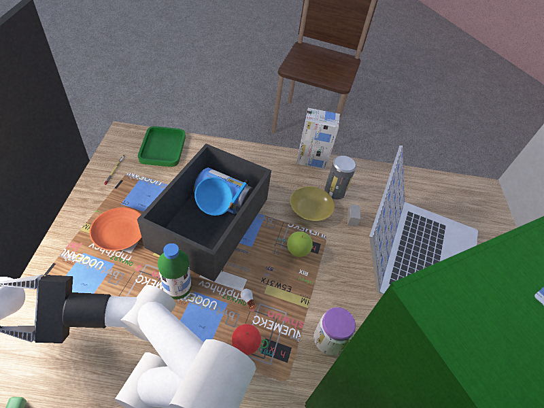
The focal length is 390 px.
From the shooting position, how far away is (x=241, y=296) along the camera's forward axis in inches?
35.09

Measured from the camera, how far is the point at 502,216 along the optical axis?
1.171 meters

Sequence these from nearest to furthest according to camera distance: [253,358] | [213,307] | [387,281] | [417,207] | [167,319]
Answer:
[167,319] → [253,358] → [213,307] → [387,281] → [417,207]

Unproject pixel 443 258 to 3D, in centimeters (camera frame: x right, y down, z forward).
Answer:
(45.7, 14.6, 103.1)

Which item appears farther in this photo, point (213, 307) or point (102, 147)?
point (102, 147)

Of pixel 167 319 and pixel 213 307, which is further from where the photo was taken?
pixel 213 307

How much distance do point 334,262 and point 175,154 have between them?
0.581 metres

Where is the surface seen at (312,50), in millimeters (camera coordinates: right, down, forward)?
(256, -970, 2439)

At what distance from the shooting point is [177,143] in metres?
1.218

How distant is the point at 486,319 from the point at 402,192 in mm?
745

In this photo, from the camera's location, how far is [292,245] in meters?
0.963

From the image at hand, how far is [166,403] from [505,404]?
0.379 meters

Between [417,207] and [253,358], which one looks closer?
[253,358]

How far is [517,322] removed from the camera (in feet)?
1.241

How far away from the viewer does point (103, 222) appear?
989mm

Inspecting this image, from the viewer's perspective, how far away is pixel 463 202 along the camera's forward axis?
3.911 ft

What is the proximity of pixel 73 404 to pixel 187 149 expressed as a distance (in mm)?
738

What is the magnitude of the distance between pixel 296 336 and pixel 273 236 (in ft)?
0.903

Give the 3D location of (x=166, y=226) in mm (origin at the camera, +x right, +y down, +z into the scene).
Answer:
(-277, 58, 1010)

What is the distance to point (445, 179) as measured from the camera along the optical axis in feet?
4.103

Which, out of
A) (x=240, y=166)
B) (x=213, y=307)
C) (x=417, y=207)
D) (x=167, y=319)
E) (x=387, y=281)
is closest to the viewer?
(x=167, y=319)

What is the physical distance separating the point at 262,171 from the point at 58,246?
1.764 feet

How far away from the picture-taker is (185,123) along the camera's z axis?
8.409 feet
